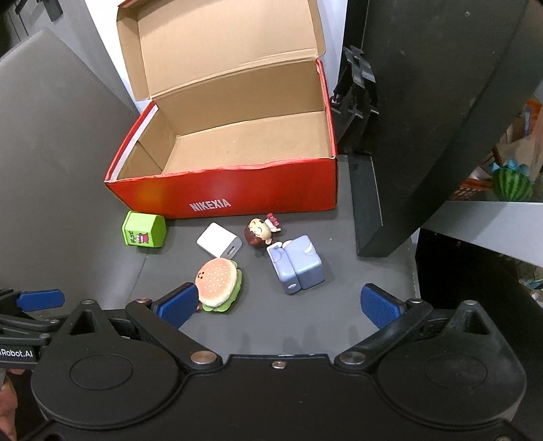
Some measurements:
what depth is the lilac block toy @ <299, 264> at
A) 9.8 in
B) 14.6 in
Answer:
A)
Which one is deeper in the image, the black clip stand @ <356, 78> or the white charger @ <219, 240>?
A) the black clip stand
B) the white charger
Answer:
B)
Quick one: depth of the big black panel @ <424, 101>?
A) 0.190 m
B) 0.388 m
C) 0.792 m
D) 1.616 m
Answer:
A)
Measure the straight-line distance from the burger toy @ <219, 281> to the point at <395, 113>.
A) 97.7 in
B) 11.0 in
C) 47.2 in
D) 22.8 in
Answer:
B)
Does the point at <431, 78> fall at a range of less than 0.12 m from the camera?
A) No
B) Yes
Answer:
A)
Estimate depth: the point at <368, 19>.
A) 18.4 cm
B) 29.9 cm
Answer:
B)
